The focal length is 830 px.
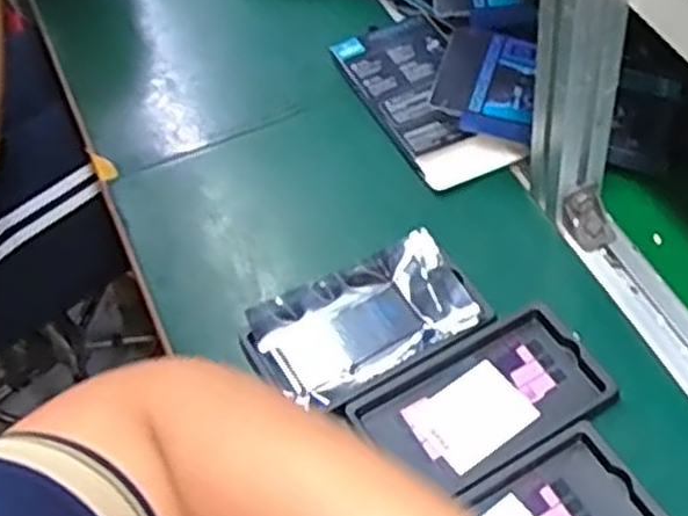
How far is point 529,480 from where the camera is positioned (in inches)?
19.54

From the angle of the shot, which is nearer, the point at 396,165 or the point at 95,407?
the point at 95,407

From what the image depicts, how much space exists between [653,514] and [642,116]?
31.4cm

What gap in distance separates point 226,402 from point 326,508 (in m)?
0.062

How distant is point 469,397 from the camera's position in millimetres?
542

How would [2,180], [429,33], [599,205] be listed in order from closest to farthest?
[599,205]
[429,33]
[2,180]

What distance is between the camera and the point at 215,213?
2.219 feet

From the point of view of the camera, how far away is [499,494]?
49.1cm

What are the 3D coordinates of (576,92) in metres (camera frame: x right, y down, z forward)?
(0.150, -0.107, 0.534)

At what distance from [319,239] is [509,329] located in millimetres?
169

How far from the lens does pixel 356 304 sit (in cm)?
59.1

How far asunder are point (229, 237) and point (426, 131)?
0.581 feet

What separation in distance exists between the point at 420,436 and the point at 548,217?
0.212 meters

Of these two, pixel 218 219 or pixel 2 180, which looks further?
pixel 2 180

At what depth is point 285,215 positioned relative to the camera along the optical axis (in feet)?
2.181

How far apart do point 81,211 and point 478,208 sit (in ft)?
1.665

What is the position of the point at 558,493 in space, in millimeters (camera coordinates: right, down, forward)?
(132, 145, 489)

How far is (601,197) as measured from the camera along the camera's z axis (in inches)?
24.37

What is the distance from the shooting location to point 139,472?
0.321 meters

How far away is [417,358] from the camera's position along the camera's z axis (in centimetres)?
55.5

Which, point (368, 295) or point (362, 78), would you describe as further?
point (362, 78)

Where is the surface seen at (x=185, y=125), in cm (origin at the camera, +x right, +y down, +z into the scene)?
(-13.1, -11.0, 74.7)

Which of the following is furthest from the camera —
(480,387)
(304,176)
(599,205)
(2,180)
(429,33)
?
(2,180)
